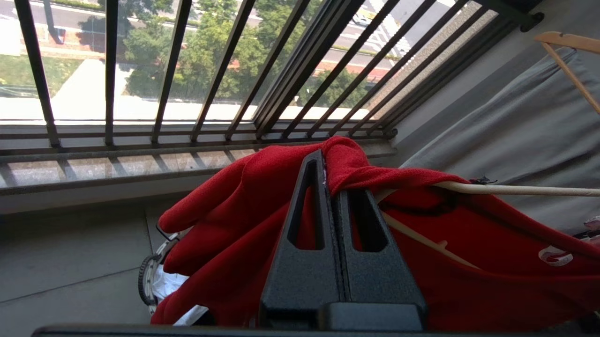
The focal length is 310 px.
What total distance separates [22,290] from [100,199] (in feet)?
1.14

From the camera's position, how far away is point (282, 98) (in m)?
1.13

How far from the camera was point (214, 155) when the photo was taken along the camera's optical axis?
1.21m

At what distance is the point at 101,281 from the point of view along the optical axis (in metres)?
1.07

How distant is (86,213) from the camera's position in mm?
1130

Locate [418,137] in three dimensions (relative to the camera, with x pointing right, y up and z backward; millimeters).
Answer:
(635, 192, -1640)

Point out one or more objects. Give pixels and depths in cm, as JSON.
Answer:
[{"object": "laundry basket", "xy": [147, 281], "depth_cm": 82.6}]

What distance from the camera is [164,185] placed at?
3.850 ft

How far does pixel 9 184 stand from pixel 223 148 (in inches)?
25.60

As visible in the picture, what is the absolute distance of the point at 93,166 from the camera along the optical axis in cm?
96.8

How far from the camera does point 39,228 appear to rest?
3.419 ft

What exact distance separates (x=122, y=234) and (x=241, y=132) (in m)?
0.61

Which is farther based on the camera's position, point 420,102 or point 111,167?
point 420,102

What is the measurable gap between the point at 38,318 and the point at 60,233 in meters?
0.27

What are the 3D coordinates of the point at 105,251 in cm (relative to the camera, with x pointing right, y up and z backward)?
(-72.2, -29.1, -111.4)

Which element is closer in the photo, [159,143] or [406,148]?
[159,143]

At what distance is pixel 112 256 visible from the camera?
112.0cm
